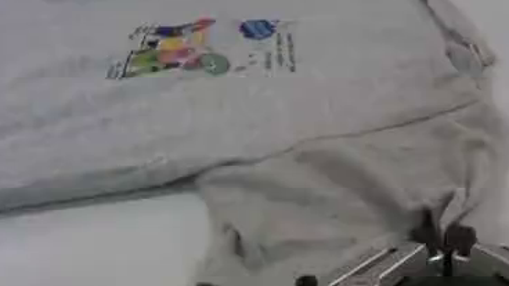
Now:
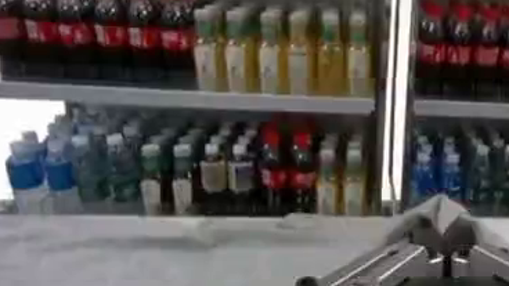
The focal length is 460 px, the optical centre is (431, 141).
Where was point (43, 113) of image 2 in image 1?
out of view
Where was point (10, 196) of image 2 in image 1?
out of view
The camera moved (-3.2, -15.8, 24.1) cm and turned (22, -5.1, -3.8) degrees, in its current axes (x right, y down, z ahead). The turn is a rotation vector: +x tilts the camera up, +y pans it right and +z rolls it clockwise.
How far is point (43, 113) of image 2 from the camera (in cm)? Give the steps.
Match in image 1: out of view, so can't triangulate
Depth by eye ≈ 134.7 cm
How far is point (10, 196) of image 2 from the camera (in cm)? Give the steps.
Match in image 1: out of view, so can't triangulate
Depth by eye ≈ 115.4 cm
